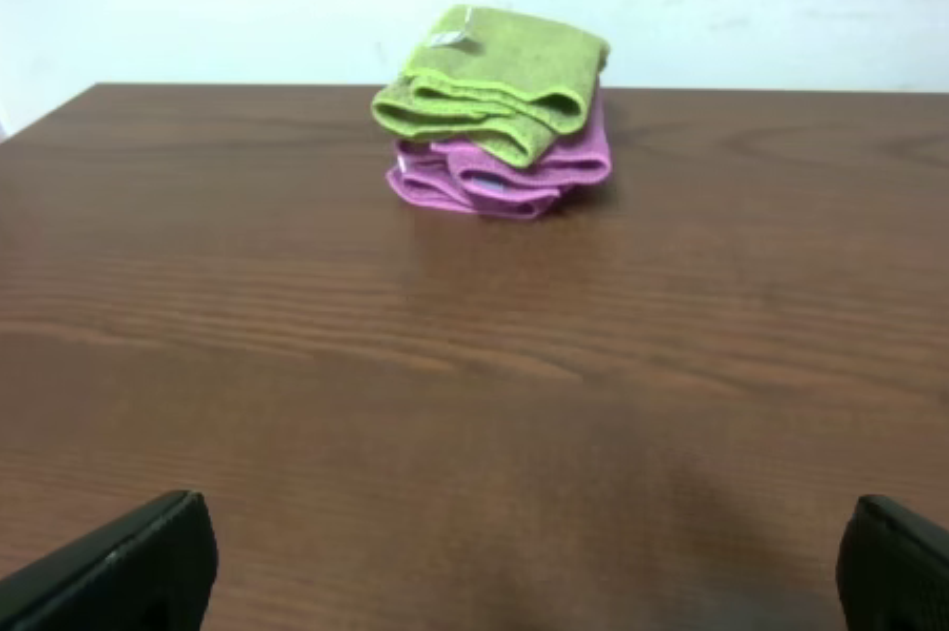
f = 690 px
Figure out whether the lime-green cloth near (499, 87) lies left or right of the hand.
That's left.
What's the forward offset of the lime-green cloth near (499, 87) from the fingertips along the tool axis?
About 328 millimeters, forward only.
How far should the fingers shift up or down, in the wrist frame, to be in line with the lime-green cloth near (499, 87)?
That's 4 millimeters up, gripper frame.
